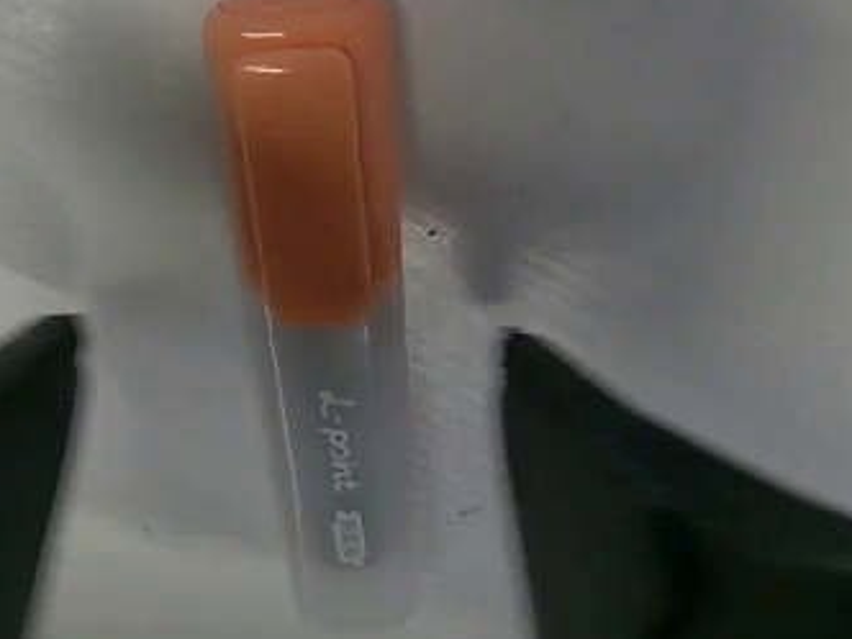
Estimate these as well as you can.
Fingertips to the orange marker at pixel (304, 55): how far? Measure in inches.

2 in

